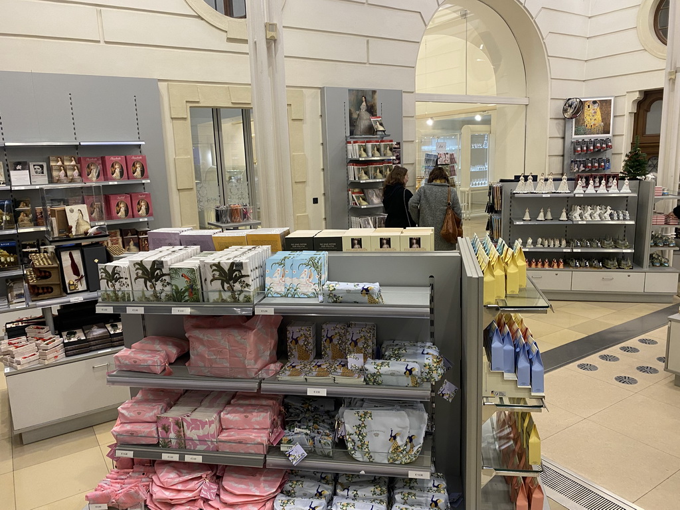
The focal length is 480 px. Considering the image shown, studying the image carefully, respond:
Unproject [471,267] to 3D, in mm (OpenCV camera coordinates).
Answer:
(596, 56, 2174)

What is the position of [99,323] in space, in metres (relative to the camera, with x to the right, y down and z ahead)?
(-1.97, 0.56, 3.93)

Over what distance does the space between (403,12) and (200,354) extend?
639 cm

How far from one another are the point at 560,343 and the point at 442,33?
230 inches

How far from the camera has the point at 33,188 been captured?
4.44 meters

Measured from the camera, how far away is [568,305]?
20.6ft

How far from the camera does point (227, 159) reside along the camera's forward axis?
6438 mm

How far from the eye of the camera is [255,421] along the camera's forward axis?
7.77ft

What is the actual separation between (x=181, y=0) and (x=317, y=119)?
2.13 meters

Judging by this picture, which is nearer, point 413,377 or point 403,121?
point 413,377

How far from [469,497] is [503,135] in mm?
8610

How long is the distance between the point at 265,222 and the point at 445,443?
222cm

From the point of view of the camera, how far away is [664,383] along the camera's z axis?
4.05 metres

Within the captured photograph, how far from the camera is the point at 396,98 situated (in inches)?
276

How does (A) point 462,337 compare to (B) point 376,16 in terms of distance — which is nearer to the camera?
(A) point 462,337

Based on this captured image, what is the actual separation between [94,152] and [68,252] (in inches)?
76.6

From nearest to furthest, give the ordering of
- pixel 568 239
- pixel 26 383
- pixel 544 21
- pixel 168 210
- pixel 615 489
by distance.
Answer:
pixel 615 489
pixel 26 383
pixel 168 210
pixel 568 239
pixel 544 21

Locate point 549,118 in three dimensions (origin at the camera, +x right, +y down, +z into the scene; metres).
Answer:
(3.87, -2.52, 8.88)

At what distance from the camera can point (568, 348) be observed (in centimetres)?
489

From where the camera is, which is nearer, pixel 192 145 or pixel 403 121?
pixel 192 145

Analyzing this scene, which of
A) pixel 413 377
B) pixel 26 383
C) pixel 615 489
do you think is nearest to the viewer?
pixel 413 377

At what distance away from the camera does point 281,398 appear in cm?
254

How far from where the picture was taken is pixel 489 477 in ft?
7.22
